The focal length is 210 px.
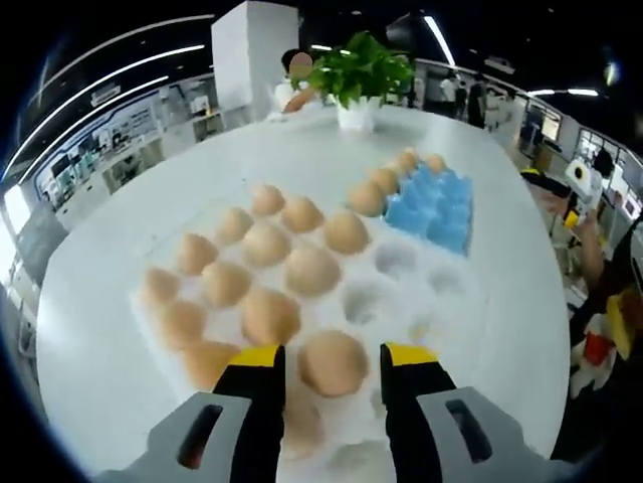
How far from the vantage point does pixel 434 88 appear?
435.6 cm

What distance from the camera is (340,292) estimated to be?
158mm

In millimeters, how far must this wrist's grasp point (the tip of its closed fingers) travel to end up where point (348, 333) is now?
19

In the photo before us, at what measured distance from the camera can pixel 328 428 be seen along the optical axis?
88 mm

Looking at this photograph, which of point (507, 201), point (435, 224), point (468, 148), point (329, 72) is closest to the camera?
point (435, 224)

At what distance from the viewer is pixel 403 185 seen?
0.886ft

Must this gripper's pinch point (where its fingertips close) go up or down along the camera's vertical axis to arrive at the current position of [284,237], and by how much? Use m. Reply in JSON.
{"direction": "up", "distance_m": 0.058}

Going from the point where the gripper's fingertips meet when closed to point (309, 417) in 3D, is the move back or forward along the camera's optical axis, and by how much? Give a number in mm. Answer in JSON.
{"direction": "back", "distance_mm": 33}

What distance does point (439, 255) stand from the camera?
18.5 centimetres

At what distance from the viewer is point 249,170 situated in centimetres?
41.7

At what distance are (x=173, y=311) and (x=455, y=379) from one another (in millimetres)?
227

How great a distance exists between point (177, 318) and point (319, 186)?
0.29 m

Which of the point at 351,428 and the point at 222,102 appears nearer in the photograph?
the point at 351,428

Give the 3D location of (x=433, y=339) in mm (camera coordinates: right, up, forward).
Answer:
(76, -67, 130)

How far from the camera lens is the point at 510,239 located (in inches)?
9.75

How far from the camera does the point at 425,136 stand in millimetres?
655

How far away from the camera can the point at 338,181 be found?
360 millimetres

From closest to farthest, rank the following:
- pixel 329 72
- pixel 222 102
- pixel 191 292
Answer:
pixel 191 292 < pixel 329 72 < pixel 222 102

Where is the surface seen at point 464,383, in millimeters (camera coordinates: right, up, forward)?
(114, -115, 123)

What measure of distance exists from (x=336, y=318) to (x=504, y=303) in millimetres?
197

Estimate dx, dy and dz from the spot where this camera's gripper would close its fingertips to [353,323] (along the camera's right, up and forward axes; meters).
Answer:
(0.020, -0.003, 0.015)

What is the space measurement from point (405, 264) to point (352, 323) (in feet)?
0.24

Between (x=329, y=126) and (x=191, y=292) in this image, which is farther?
(x=329, y=126)

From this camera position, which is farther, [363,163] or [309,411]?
[363,163]

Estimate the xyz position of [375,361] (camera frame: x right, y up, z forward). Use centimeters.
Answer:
(3.0, -7.4, 11.9)

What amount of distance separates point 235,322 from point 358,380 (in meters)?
0.09

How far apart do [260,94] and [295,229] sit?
324.0 centimetres
